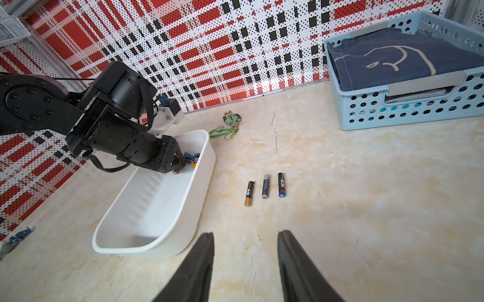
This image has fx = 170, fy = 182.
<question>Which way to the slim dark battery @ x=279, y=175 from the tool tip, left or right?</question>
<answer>Right</answer>
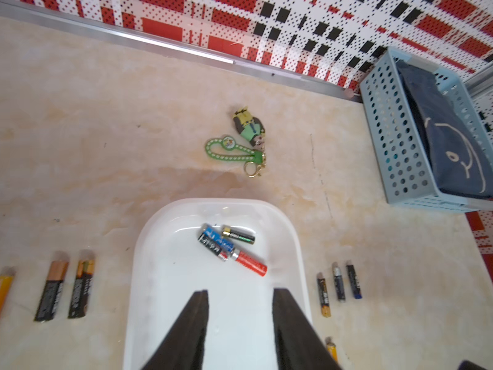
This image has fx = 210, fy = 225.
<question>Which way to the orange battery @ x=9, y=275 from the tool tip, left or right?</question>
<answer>Left</answer>
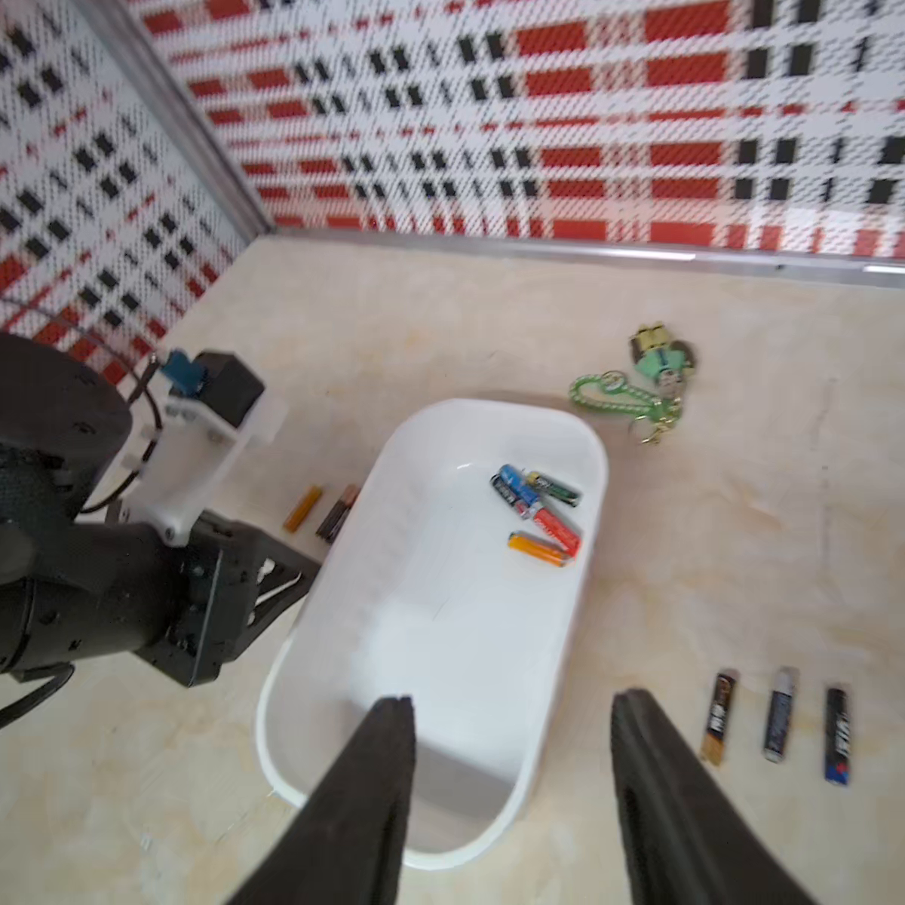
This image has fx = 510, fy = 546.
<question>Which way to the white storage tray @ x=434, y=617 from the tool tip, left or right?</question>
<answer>Left</answer>
